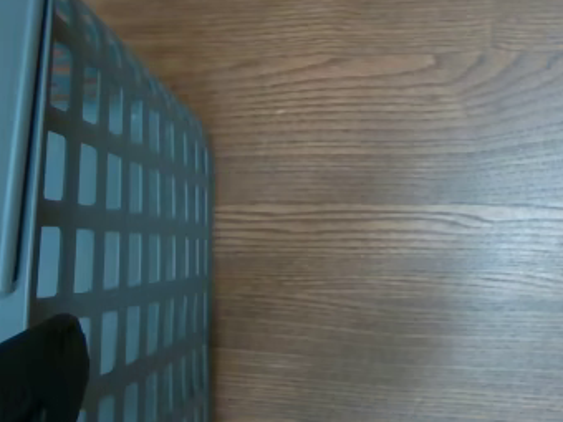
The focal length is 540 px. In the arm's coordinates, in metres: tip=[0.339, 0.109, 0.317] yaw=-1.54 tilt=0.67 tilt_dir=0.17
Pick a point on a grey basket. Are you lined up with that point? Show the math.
Grey basket: pixel (20, 154)
Going straight down, the gripper lands at: (407, 285)
Offset right in the image: about -0.106 m
Offset up in the image: about 0.045 m
Image right, in the arm's axes = (cos(yaw), sin(yaw)) = (cos(-1.54), sin(-1.54)) = (0.031, -1.000)
Image up, in the arm's axes = (-sin(yaw), cos(yaw)) = (1.000, 0.031)
Move = offset right * image right + offset up * image up = -0.106 * (0.031, -1.000) + 0.045 * (1.000, 0.031) = (0.042, 0.107) m
New position = tip + move = (0.339, 0.109) + (0.042, 0.107) = (0.381, 0.216) m
Distance to move = sqrt(0.042^2 + 0.107^2) = 0.115 m
Lined up (within 0.02 m)? 0.115 >= 0.02, so no
